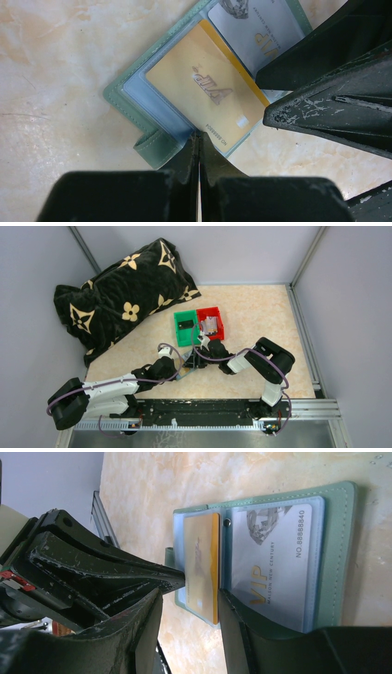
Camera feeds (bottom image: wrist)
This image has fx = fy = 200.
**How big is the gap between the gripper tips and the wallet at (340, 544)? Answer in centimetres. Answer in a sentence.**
From the end effector fingertips to the wallet at (340, 544) it is 9.6 centimetres.

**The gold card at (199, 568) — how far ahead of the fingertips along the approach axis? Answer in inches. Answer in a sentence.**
In the gripper's forward direction, the gap from the tips to the gold card at (199, 568) measures 1.1 inches.

